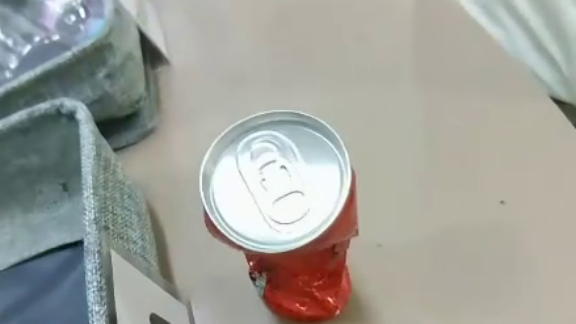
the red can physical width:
5 centimetres.
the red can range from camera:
16 centimetres.
